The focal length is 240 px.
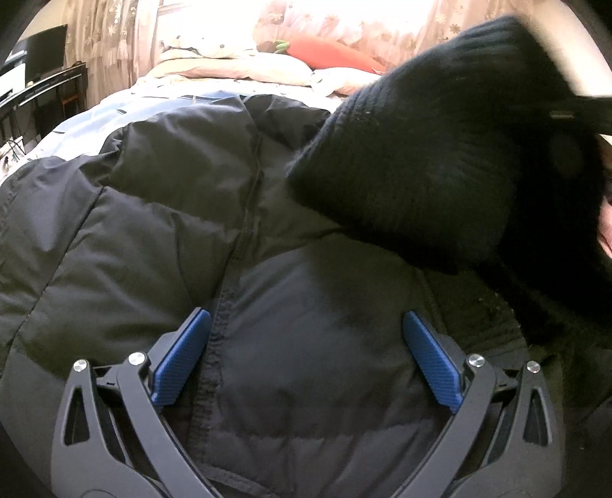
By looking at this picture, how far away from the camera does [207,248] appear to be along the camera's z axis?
0.383 feet

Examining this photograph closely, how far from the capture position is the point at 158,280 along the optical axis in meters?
0.10

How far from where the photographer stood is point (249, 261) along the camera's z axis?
0.405 ft

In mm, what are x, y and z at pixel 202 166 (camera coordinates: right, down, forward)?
(-65, -49, 133)

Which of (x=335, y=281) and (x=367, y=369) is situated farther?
(x=335, y=281)

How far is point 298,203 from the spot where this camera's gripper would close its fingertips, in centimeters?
5.9

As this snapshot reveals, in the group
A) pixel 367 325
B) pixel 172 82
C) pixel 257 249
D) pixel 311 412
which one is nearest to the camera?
pixel 311 412

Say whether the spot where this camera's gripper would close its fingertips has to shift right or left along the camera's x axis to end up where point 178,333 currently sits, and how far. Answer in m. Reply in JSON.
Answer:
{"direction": "left", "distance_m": 0.053}

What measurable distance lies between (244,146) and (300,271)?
0.315ft

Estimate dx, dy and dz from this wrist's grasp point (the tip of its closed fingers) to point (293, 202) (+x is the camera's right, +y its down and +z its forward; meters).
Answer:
(-0.007, -0.060, 0.008)

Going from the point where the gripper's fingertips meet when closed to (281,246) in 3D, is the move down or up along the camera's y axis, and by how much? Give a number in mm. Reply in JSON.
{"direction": "up", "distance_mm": 34}

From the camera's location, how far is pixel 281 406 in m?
0.08

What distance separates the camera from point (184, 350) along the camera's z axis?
7.9cm

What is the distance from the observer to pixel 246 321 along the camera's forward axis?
104mm

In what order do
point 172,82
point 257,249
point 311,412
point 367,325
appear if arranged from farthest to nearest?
point 172,82, point 257,249, point 367,325, point 311,412

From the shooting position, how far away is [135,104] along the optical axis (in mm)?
301

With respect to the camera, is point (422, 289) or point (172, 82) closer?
point (422, 289)

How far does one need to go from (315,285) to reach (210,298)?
56 mm

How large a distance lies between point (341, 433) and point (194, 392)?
6.3cm

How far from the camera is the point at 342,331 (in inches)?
3.93

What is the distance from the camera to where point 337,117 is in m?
0.11

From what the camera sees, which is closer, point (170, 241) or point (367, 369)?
point (367, 369)

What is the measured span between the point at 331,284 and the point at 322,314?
0.02 m

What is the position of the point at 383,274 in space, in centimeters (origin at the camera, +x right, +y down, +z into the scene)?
(4.2, 1.6, 12.1)

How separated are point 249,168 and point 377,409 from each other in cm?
15.3

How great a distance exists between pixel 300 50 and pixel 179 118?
0.99 meters

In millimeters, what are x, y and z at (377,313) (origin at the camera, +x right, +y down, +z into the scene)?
(35, 33, 106)
